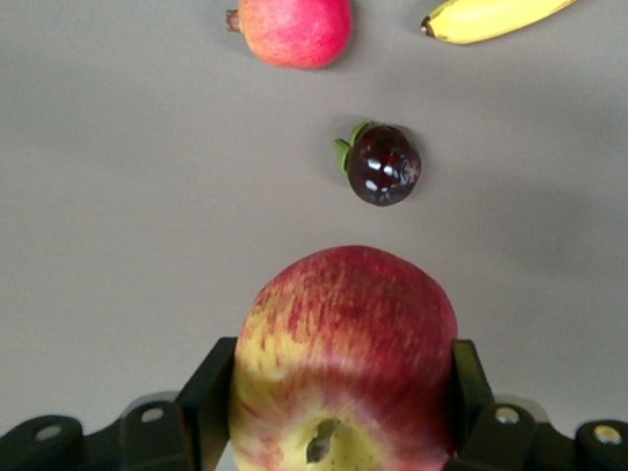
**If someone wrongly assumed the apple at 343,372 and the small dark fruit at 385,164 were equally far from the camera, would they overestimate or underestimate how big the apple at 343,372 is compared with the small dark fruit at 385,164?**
overestimate

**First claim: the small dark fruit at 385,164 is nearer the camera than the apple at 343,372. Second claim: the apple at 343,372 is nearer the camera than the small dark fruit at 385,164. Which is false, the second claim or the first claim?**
the first claim

